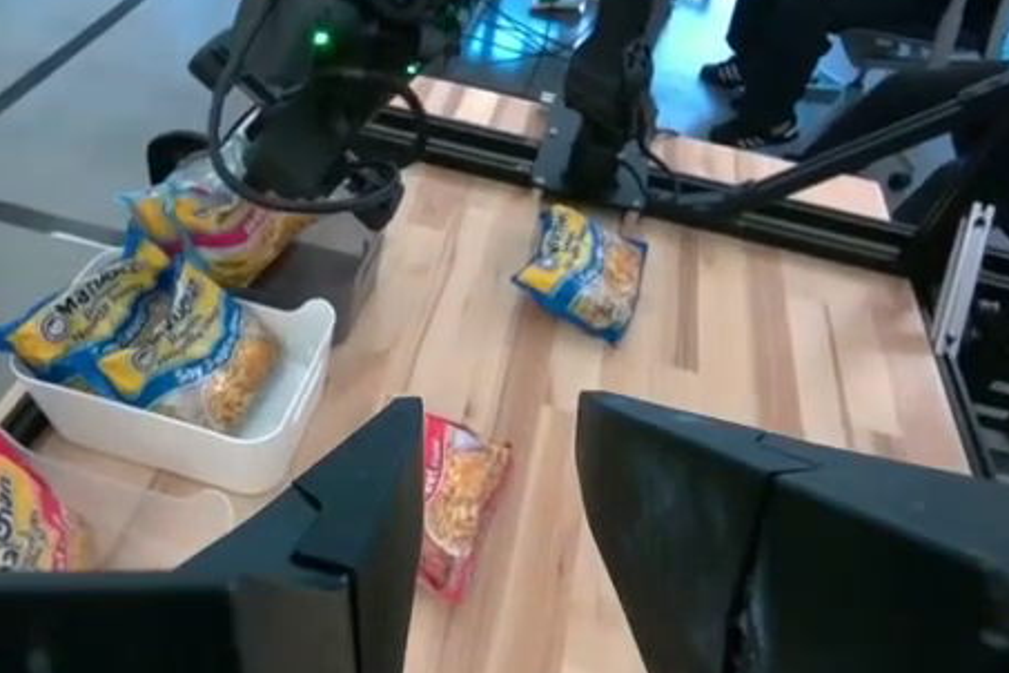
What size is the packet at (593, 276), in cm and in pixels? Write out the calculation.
Physical span ≈ 10.4 cm
Opposite edges: (537, 249), (635, 296)
Apparent span = √((635 − 537)² + (296 − 249)²) = 109 px
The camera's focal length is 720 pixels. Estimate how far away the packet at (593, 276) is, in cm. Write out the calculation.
Distance = focal length × physical span / apparent span = 720 × 10.4 / 109 = 68.7 cm
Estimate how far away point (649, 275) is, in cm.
74.1
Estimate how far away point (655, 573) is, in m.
0.08
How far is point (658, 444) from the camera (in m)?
0.08
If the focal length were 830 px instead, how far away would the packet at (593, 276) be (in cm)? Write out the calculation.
Distance = focal length × physical span / apparent span = 830 × 10.4 / 109 = 79.2 cm
